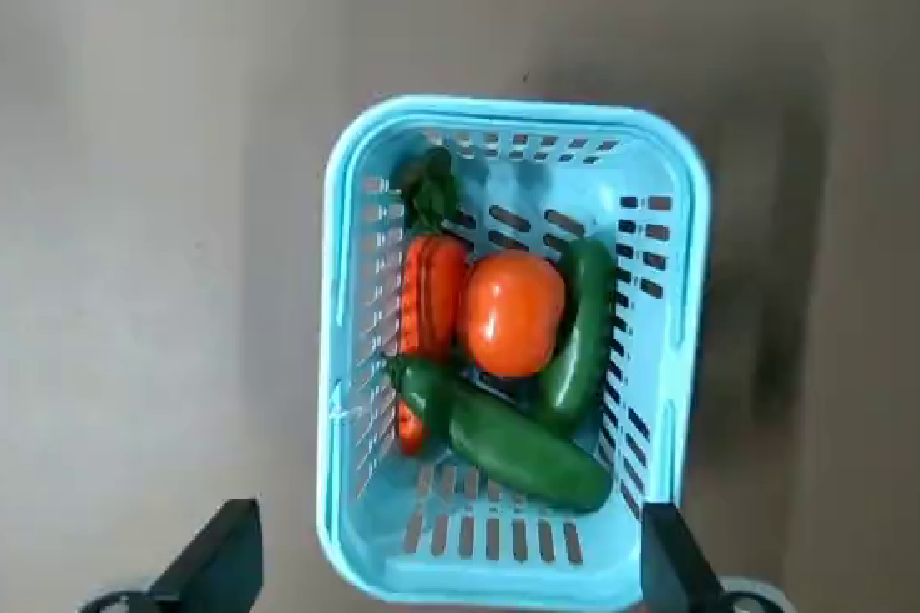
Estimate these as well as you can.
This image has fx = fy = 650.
How far does the arm still need to advance before the fingertips are even with the tomato seen at (513, 294) in cm?
Answer: 26.9 cm along the approach axis.
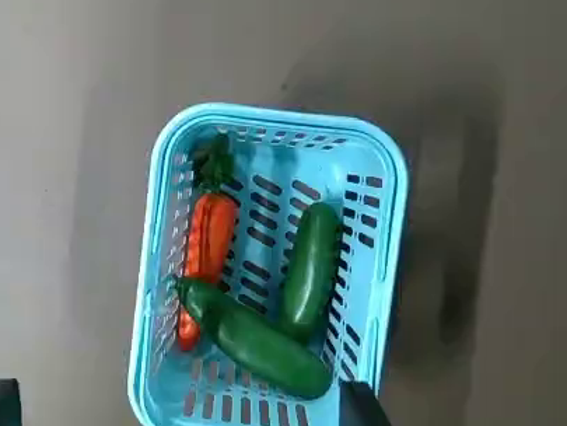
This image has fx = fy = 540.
How far does the arm still need to advance before the fingertips are even with the basket seen at (193, 400) in cm?
Answer: 31.4 cm along the approach axis.
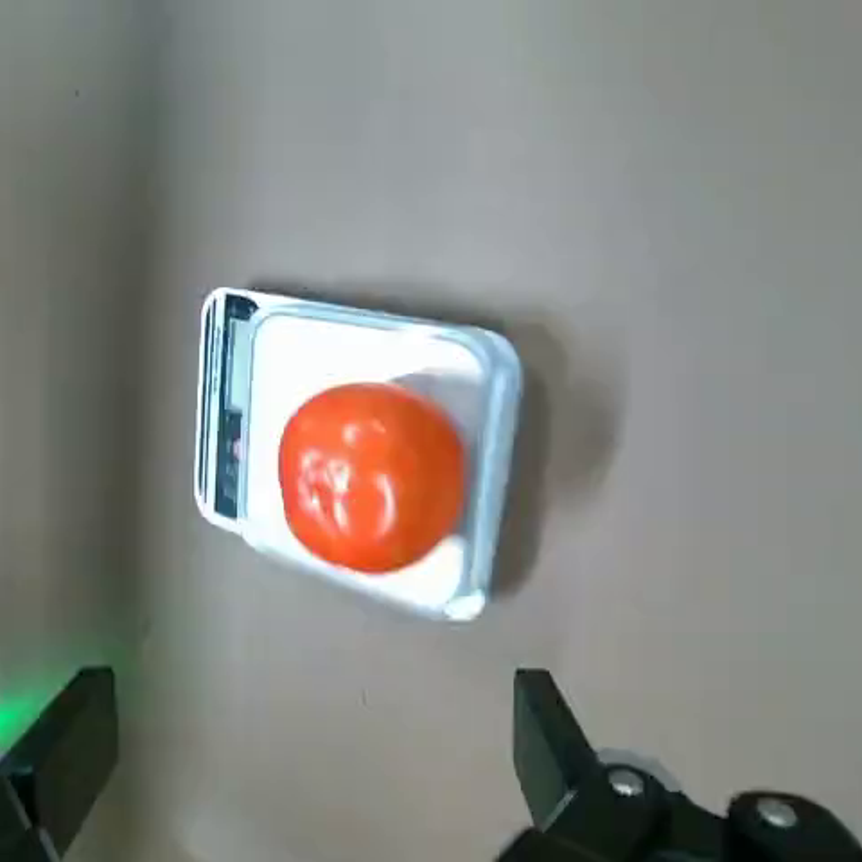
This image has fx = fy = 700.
How far does the arm still need to advance before the fingertips are even with the tomato seen at (374, 462) in cm?
Answer: 12.9 cm along the approach axis.
